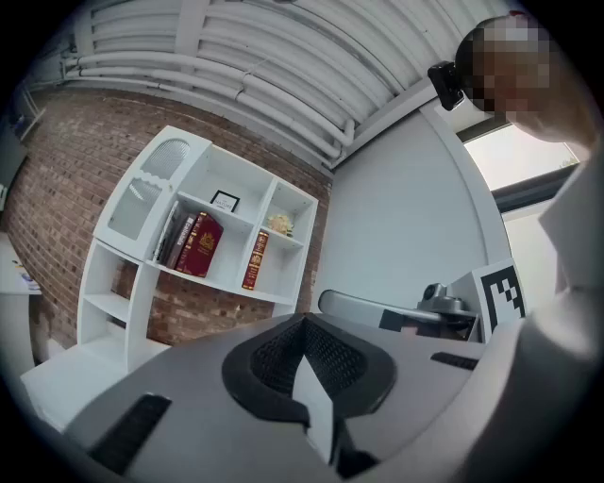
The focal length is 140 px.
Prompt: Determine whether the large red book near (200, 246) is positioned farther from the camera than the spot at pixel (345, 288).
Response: No.

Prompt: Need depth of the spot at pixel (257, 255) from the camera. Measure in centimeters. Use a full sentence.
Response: The spot at pixel (257, 255) is at a depth of 62.8 cm.

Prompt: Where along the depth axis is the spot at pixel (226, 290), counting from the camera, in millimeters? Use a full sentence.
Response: The spot at pixel (226, 290) is at a depth of 534 mm.

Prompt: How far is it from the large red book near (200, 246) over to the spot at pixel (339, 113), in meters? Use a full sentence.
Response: Measured point to point, the large red book near (200, 246) and the spot at pixel (339, 113) are 1.617 m apart.

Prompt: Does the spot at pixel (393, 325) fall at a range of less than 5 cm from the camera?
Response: No.

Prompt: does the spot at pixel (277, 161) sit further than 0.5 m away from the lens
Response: Yes.

